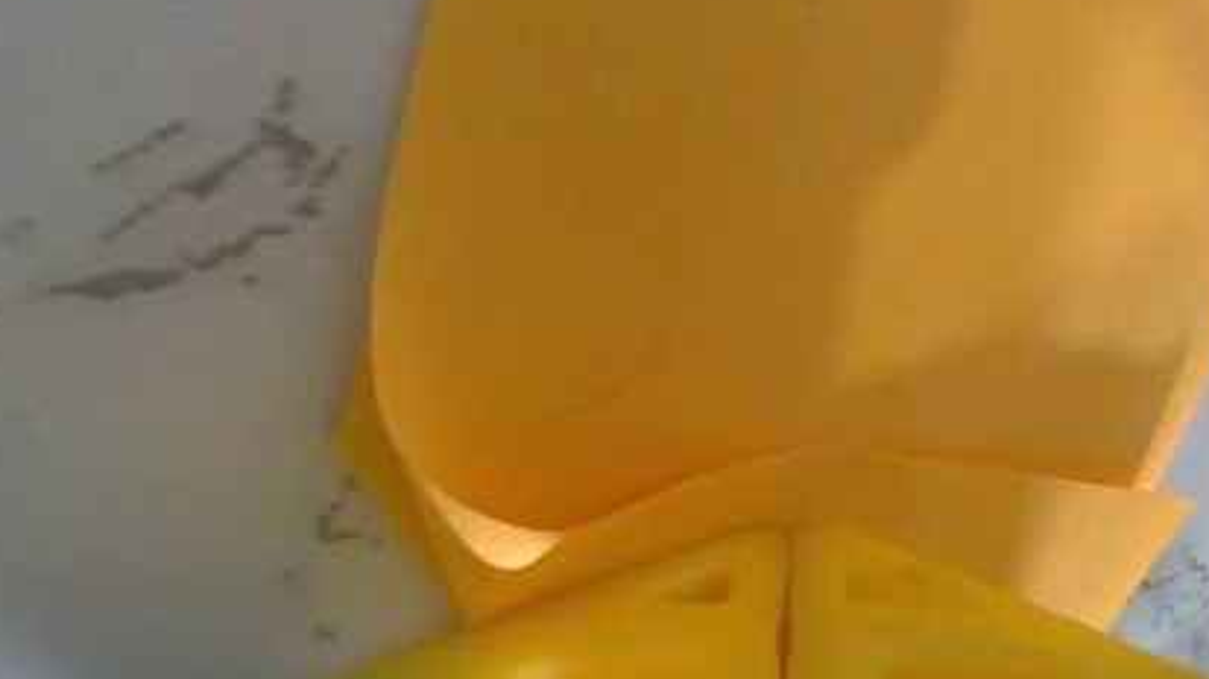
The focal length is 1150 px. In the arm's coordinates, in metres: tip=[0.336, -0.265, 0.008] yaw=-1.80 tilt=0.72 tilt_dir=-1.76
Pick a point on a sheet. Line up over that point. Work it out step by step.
Sheet: pixel (923, 30)
Spot straight below the gripper: (783, 586)
Error right in the picture ≈ 0.012 m
Error up in the picture ≈ 0.046 m
Picture right, in the arm's axes = (cos(yaw), sin(yaw)) = (cos(-1.80), sin(-1.80)) = (-0.227, -0.974)
Picture up, in the arm's axes = (-sin(yaw), cos(yaw)) = (0.974, -0.227)
Move = error right * picture right + error up * picture up = 0.012 * (-0.227, -0.974) + 0.046 * (0.974, -0.227) = (0.042, -0.022) m
New position = tip + move = (0.336, -0.265) + (0.042, -0.022) = (0.378, -0.287) m
Length of the move = sqrt(0.042^2 + (-0.022)^2) = 0.047 m
Lined up before the move (within 0.02 m)? 0.047 >= 0.02, so no
